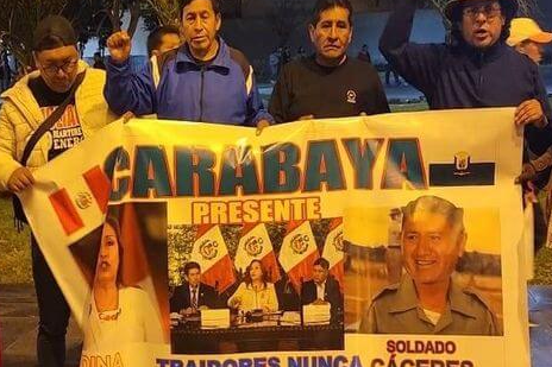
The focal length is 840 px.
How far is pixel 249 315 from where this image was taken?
3515 millimetres

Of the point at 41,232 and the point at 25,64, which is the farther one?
the point at 25,64

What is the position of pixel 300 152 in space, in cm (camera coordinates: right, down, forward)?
(10, -13, 353)

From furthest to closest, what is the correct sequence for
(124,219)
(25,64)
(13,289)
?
1. (25,64)
2. (13,289)
3. (124,219)

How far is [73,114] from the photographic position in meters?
3.71

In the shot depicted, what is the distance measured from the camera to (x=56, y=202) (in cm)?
358

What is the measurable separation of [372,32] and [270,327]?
22.8 metres

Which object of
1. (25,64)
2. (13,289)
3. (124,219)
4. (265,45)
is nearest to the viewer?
(124,219)

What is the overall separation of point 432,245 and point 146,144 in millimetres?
1252

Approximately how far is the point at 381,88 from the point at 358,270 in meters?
0.84

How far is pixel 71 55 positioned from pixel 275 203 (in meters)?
1.10

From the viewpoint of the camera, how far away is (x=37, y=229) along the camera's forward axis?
3.60 m

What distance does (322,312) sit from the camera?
3.51m

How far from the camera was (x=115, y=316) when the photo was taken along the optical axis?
3.51 m

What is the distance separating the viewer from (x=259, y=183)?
3.51 meters

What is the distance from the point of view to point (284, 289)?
3.52 metres

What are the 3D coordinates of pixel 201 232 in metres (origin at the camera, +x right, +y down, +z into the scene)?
(-0.31, 0.20, 3.51)

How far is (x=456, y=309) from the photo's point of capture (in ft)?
11.4

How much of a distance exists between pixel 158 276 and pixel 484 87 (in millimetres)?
1569

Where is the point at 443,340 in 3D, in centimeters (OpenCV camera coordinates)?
(68, 64, 347)

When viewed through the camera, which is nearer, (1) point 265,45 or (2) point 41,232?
(2) point 41,232

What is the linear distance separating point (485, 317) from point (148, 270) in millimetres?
1400
